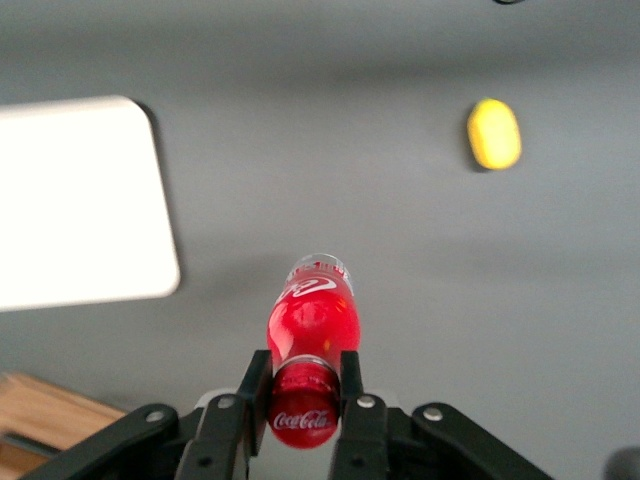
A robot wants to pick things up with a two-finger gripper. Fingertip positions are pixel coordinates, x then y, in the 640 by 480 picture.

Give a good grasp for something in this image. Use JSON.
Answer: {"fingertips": [[455, 130], [514, 111]]}

